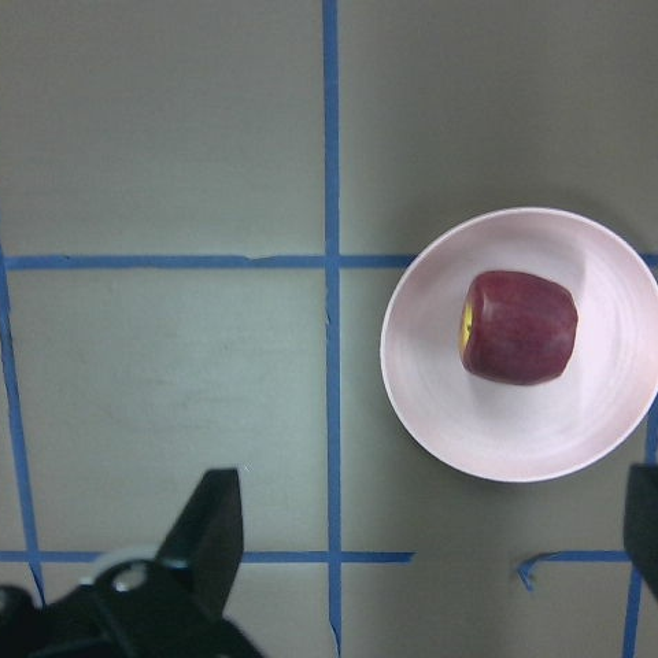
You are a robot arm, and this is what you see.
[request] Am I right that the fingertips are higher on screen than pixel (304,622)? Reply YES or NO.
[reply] YES.
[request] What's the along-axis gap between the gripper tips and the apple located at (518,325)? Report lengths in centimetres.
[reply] About 23.3 centimetres.
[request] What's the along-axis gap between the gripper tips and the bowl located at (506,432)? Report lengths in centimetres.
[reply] About 30.8 centimetres.
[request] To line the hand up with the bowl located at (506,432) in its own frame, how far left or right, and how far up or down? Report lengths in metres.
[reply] Right by 0.072 metres and down by 0.106 metres.
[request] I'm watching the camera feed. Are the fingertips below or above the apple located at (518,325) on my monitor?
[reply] Below.
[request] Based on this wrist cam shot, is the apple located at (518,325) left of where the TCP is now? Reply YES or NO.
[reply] NO.
